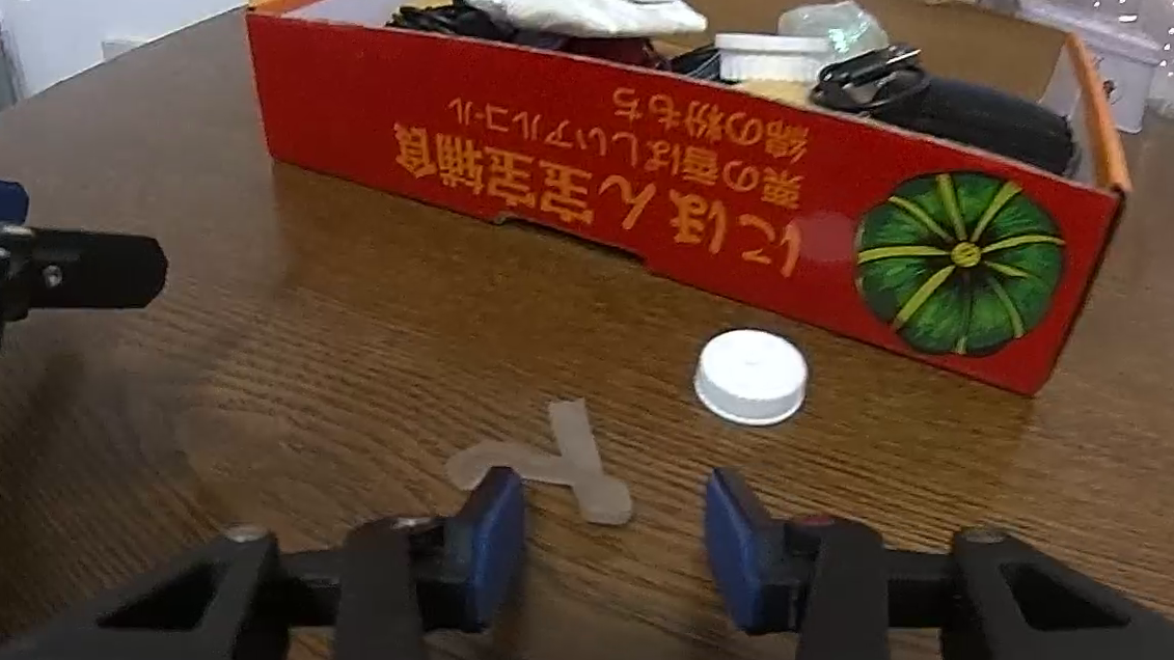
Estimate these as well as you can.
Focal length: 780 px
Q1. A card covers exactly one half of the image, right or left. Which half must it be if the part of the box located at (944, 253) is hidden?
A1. Right

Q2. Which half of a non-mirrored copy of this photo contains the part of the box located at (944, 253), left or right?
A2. Right

